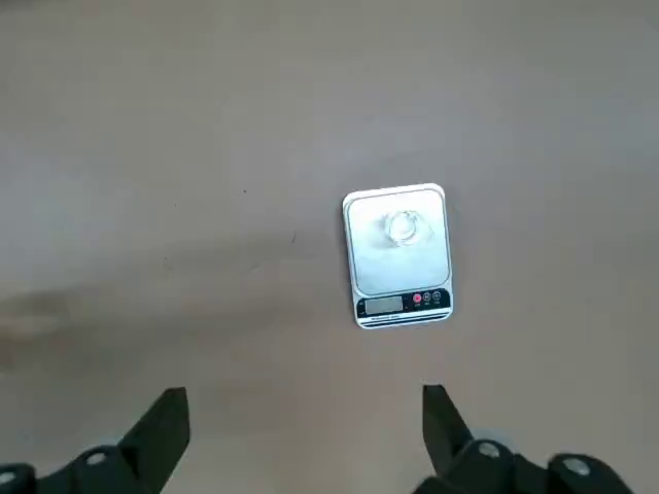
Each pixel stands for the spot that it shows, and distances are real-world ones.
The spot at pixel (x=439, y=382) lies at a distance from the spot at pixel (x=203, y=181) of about 0.47 metres.
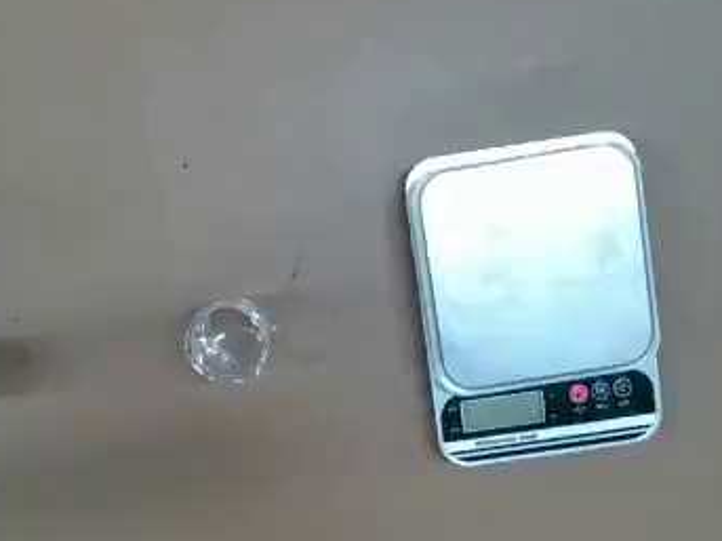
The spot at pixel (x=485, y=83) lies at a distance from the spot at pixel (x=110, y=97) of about 0.24 metres.
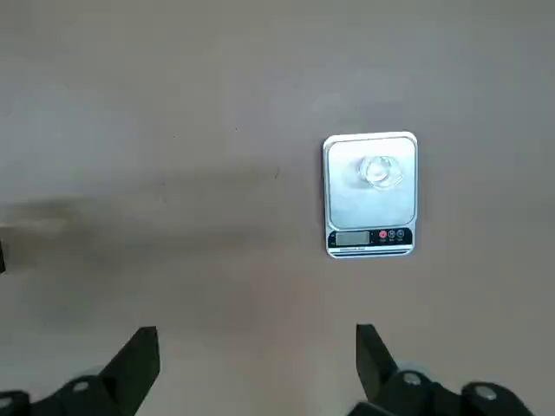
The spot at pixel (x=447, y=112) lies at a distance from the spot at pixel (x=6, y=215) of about 0.77 metres.
